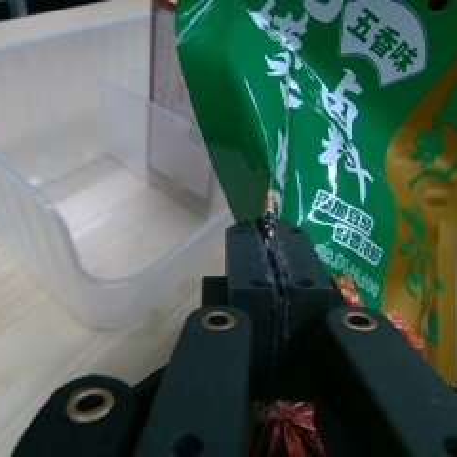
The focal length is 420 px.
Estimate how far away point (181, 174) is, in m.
0.272
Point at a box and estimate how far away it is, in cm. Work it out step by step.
Position in the image: (37, 111)
Opposite edges: (21, 41), (134, 320)
Apparent size = sqrt((134 - 21)**2 + (320 - 41)**2) = 301 px
Actual size ~ 16.8 cm
Depth = focal length * actual size / apparent size = 420 * 16.8 / 301 = 23.4 cm
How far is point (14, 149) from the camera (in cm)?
25.5
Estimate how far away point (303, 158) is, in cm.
13.2
